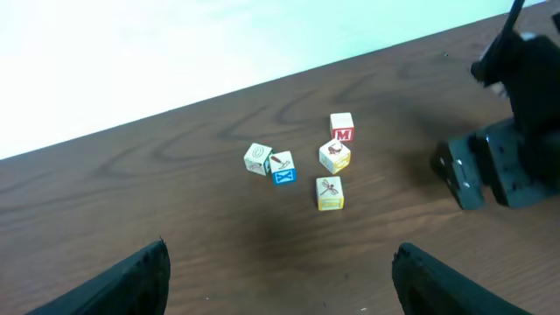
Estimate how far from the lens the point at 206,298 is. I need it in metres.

0.306

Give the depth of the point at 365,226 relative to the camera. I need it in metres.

0.335

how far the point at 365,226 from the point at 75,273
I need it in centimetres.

35.4

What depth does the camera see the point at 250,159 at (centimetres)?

38.5

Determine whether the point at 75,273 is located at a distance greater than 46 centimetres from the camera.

nope

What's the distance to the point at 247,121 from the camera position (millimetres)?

473

